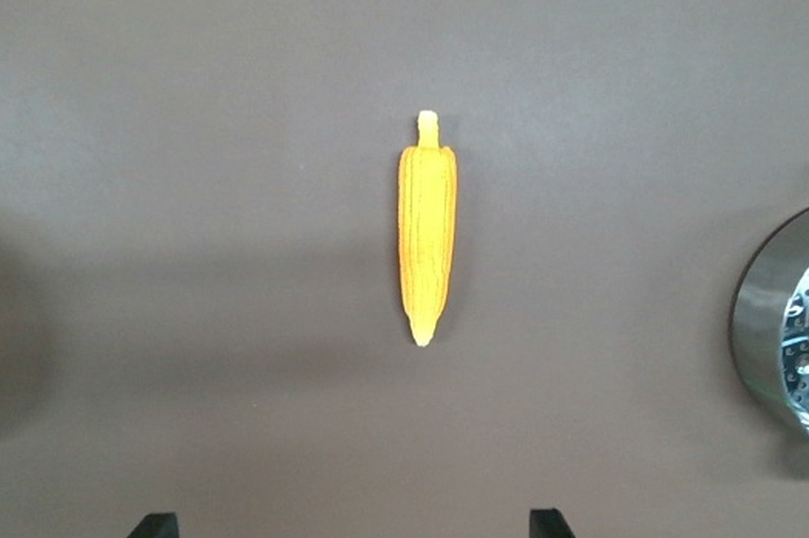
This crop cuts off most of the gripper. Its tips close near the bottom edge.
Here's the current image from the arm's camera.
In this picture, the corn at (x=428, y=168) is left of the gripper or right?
Pretty sure it's right.

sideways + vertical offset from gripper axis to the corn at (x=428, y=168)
The gripper should go 42 mm right and 133 mm up.

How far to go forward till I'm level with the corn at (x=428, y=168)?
363 mm along the approach axis.

